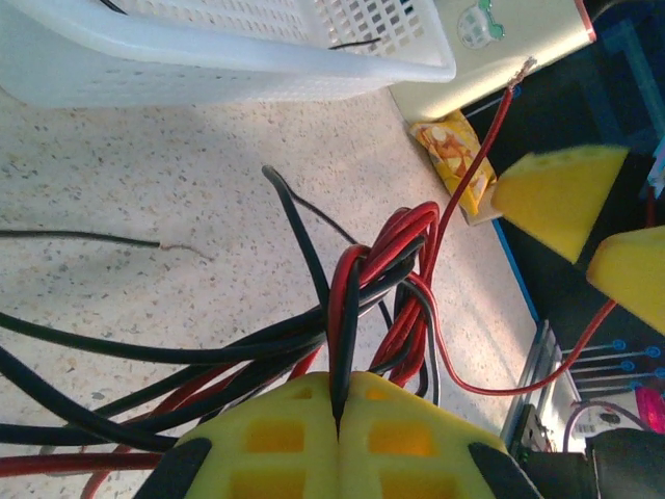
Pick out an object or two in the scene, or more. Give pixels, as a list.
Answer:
- cables (364, 282)

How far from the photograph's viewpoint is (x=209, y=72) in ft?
0.594

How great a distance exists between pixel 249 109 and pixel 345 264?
0.240m

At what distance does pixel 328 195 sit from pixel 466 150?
0.798ft

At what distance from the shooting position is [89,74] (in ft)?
0.500

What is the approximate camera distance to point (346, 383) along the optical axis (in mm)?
82

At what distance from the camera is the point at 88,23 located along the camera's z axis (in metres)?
0.105

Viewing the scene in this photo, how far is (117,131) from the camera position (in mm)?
215

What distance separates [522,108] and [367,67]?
486 mm

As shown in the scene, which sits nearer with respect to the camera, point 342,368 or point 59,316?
point 342,368

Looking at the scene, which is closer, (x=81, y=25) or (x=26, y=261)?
(x=81, y=25)

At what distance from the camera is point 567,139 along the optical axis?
587mm

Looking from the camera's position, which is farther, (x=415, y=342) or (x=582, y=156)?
(x=582, y=156)

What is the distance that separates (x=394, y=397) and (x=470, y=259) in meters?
0.467

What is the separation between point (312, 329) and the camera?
0.096 metres

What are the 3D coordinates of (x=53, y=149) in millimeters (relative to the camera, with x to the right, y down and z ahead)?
(-132, -47, 189)

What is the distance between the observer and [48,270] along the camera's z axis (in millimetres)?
173

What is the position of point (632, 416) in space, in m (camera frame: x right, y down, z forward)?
(0.405, 0.226, 0.540)
